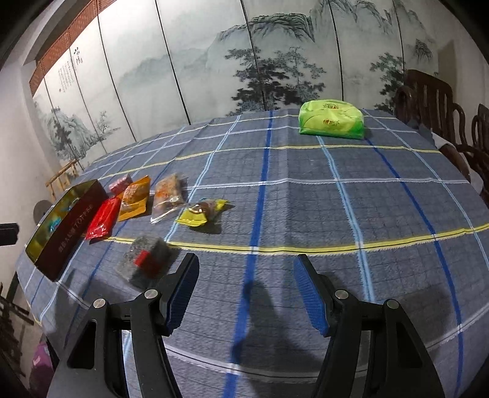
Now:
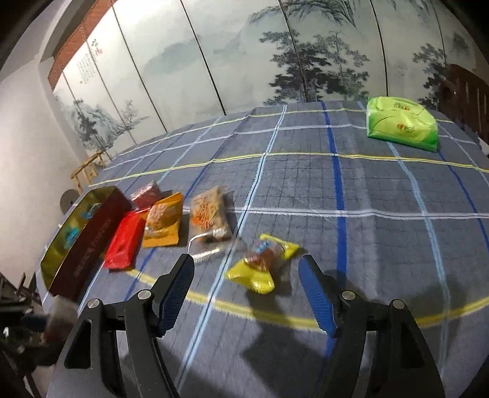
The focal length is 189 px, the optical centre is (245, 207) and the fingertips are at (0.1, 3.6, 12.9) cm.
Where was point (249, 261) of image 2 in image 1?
[191, 209]
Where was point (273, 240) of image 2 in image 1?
[210, 200]
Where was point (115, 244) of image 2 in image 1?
[95, 222]
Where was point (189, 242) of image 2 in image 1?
[153, 209]
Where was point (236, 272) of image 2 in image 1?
[183, 218]
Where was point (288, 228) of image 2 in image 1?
[223, 195]
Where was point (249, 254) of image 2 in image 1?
[191, 206]
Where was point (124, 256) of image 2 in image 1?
[103, 228]
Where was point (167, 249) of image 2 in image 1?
[137, 219]
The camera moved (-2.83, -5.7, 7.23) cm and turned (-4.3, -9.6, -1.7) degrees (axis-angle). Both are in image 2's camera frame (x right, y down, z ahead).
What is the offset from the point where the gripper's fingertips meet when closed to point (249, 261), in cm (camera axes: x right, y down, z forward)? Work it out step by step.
In image 1: (191, 209)
Lens distortion: small
Corrected for the turn = (191, 209) rotated by (4.3, 9.6, 1.7) degrees = (224, 194)
Shift in y = 194 - 261 = -67 px
Pixels from centre = 194 - 207 = -13 px
Depth = (focal length · move down - pixels from centre · move ahead) / shift = (189 · (-5.7) - (-13) · 7.23) / (-67) = (-1077.3 - (-93.99)) / (-67) = -983.31 / (-67) = 14.7 cm
Right of the camera = (x - centre x) · depth / focal length = (249 - 245) · 14.7 / 189 = 0.3 cm
Down from the camera = (y - centre y) · depth / focal length = (261 - 207) · 14.7 / 189 = 4.2 cm
Offset = (right, down, depth) - fingertips = (0.3, 4.2, 14.7) - (0.1, 3.6, 12.9) = (0.2, 0.6, 1.8) cm
Between the fingers? no
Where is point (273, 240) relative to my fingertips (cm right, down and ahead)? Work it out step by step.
In image 1: (210, 200)
Lens distortion: small
Corrected for the turn = (210, 200) rotated by (4.3, 9.6, 1.7) degrees = (242, 185)
Shift in y = 185 - 240 = -55 px
Pixels from centre = 185 - 207 = -22 px
Depth = (focal length · move down - pixels from centre · move ahead) / shift = (189 · (-5.7) - (-22) · 7.23) / (-55) = (-1077.3 - (-159.06)) / (-55) = -918.24 / (-55) = 16.7 cm
Right of the camera = (x - centre x) · depth / focal length = (273 - 245) · 16.7 / 189 = 2.5 cm
Down from the camera = (y - centre y) · depth / focal length = (240 - 207) · 16.7 / 189 = 2.9 cm
Offset = (right, down, depth) - fingertips = (2.5, 2.9, 16.7) - (0.1, 3.6, 12.9) = (2.4, -0.7, 3.8) cm
Between the fingers? no
